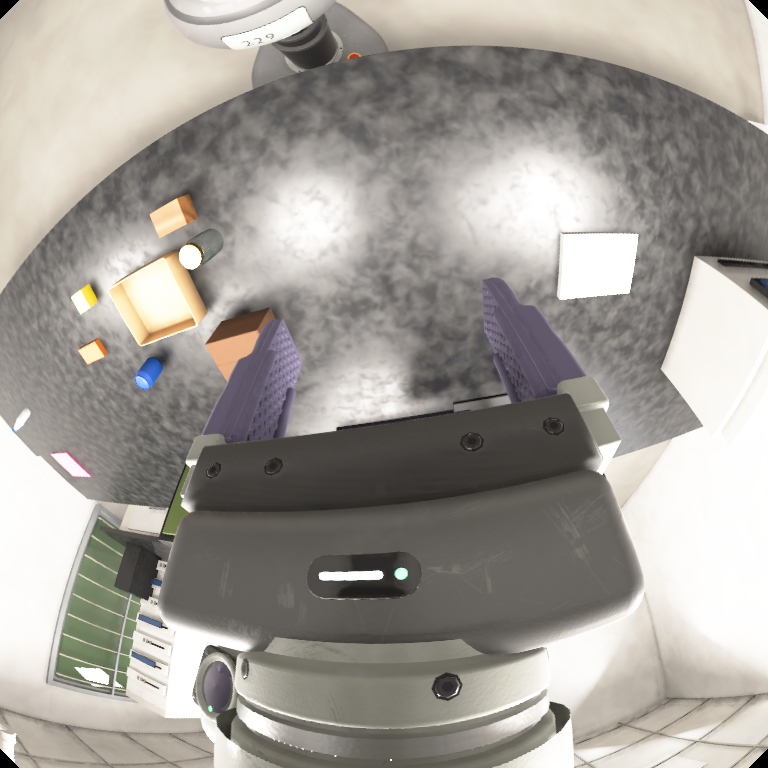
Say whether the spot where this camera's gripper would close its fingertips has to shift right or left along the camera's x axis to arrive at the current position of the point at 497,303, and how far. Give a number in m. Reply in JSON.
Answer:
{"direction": "right", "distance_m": 0.044}

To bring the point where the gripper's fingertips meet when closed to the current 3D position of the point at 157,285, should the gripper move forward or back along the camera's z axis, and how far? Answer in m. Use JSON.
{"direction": "forward", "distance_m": 0.458}

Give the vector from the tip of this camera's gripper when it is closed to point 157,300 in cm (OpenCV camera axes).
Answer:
(-56.3, -17.7, 48.4)

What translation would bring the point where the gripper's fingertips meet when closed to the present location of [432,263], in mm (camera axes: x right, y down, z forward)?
(99, -218, 469)

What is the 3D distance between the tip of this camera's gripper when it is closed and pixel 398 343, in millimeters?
606

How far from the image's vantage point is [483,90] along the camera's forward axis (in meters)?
0.38

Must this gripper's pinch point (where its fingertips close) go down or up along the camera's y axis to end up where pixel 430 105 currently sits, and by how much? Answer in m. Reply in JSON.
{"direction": "up", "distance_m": 0.460}

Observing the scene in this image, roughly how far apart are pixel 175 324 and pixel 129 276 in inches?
7.15

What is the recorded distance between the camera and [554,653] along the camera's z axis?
2640mm

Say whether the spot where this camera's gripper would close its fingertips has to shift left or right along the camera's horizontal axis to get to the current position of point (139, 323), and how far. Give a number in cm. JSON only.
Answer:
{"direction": "left", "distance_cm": 64.2}

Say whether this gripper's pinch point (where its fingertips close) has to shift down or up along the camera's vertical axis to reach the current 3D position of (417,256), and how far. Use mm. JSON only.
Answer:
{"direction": "up", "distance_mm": 228}

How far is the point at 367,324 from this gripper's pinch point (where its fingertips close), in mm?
576

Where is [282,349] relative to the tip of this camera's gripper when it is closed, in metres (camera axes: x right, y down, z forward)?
(-0.048, 0.014, -0.008)

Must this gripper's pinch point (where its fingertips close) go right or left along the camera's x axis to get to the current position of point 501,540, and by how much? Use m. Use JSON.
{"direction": "right", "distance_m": 0.018}

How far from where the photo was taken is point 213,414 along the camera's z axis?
10.2 centimetres

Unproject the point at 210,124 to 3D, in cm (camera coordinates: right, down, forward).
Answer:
(-32.8, -49.0, 39.7)

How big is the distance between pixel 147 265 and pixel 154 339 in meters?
0.20

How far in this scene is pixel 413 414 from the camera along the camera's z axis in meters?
0.92

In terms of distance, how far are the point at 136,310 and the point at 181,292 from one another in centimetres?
22.1

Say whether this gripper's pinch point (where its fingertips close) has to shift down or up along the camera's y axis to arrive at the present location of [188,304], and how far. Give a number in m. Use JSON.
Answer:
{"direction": "up", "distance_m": 0.145}
